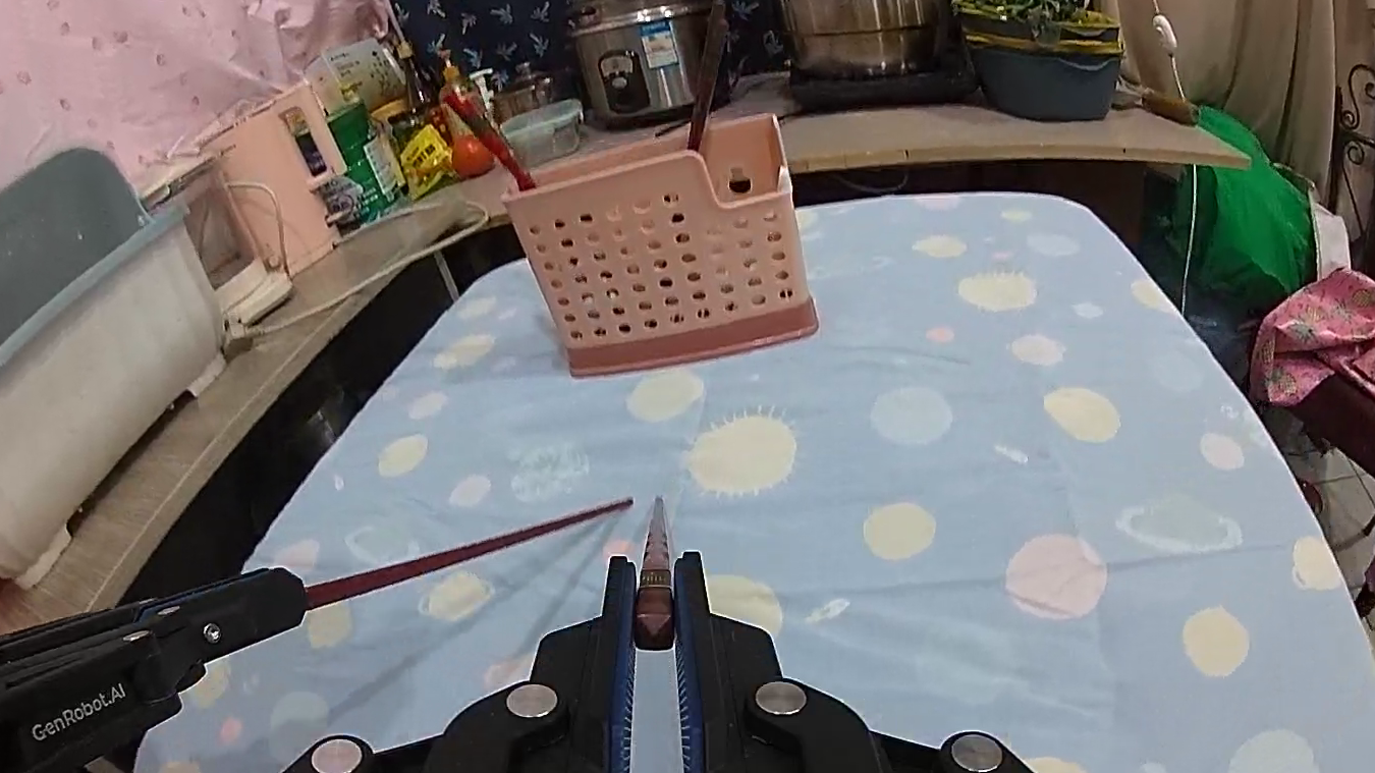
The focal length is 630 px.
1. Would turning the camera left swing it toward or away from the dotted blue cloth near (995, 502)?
away from
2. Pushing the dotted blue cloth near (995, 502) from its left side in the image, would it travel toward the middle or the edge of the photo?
the edge
